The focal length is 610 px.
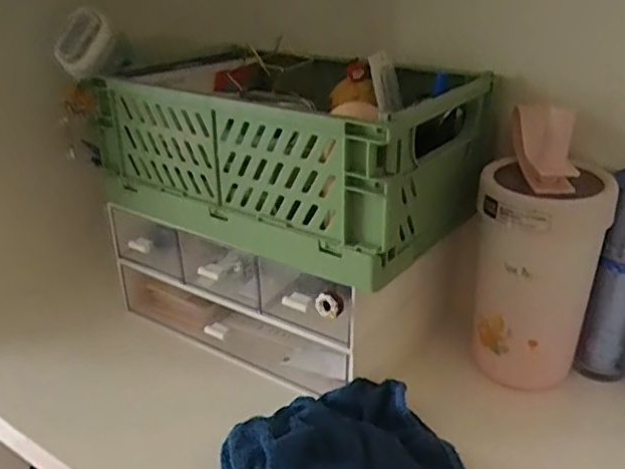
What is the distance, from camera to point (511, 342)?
413 mm

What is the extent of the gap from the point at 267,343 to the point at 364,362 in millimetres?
110

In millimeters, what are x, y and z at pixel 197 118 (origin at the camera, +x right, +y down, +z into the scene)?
(-76, -77, 407)

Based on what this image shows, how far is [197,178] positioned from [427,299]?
0.648 ft

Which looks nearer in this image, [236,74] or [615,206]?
[615,206]

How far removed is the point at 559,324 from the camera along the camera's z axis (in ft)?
1.314

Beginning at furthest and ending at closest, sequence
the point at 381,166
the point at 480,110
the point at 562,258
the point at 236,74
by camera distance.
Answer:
the point at 236,74
the point at 480,110
the point at 562,258
the point at 381,166

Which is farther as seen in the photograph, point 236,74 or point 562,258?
point 236,74

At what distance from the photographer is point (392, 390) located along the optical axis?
0.393 m

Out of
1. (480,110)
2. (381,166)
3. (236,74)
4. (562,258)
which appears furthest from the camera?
(236,74)

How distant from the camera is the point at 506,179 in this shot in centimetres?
39.8

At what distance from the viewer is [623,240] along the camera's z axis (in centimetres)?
40.0

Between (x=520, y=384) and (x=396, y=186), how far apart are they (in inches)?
7.35

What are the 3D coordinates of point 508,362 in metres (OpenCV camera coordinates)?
(0.135, 0.088, 0.421)

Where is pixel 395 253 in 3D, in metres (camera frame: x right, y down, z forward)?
(0.050, 0.011, 0.367)

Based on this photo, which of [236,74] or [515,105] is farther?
[236,74]

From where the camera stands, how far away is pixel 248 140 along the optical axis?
38.4 cm

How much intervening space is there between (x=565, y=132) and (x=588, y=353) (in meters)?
0.169

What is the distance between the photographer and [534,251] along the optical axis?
14.73 inches

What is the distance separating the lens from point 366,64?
44.8cm

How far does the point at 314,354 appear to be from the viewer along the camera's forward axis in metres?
0.466

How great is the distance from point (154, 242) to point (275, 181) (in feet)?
0.493

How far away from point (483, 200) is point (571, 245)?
0.059 m
